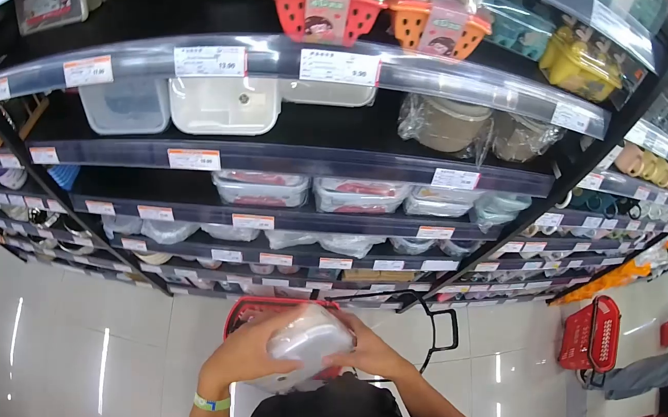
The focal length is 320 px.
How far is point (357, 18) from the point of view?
31.2cm

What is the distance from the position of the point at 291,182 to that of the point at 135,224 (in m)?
0.553

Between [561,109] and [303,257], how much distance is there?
2.515ft

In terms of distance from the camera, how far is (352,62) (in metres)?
0.345

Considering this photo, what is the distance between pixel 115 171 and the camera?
2.604 feet

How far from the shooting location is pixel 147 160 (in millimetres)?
492

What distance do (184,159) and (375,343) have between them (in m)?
0.442

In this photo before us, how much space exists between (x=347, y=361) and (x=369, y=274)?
0.654m

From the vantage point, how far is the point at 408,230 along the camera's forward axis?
29.19 inches

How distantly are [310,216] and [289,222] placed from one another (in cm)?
5.1

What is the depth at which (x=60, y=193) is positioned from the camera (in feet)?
2.085

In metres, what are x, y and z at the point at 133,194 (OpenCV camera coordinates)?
(-0.612, -0.038, 0.830)

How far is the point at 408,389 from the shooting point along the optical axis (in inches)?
17.18

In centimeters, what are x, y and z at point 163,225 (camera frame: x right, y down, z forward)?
(-49.1, 5.2, 82.1)

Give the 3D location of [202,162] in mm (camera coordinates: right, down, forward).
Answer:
(-224, -78, 503)

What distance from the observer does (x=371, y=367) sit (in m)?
0.448

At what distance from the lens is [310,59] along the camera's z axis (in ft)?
1.119
